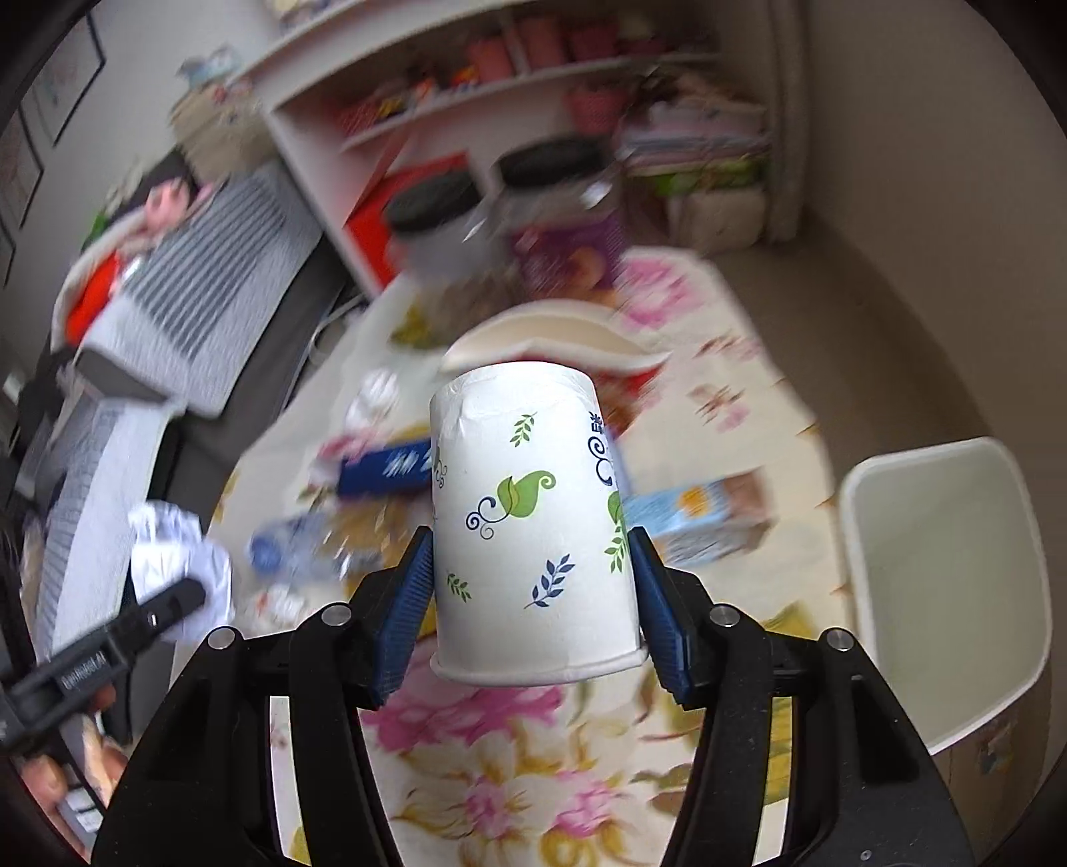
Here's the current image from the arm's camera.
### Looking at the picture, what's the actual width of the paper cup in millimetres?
51 millimeters

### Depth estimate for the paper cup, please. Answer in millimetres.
95 millimeters

